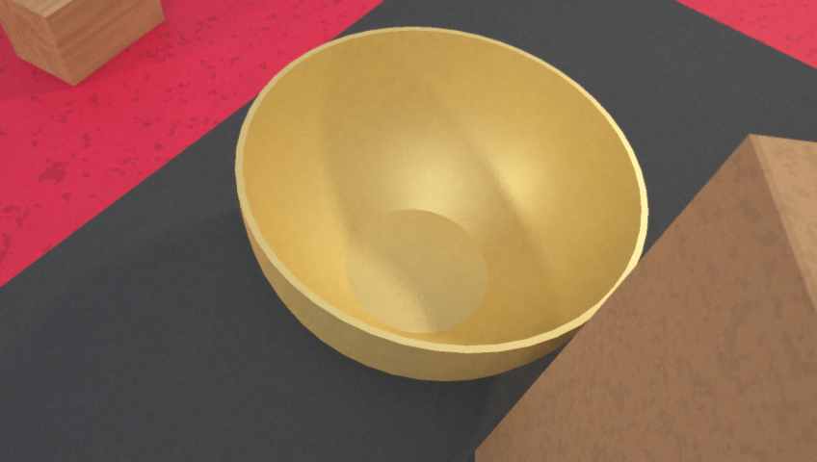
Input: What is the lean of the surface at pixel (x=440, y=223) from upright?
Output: 90°.
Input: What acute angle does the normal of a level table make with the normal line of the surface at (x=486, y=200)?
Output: 43°.
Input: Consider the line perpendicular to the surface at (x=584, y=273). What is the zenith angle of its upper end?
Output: 68°.
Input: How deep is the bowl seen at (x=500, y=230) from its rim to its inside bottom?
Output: 3.5 inches.
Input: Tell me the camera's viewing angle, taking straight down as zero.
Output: 35°.
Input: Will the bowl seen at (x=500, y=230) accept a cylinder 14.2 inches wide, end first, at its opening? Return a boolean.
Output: False
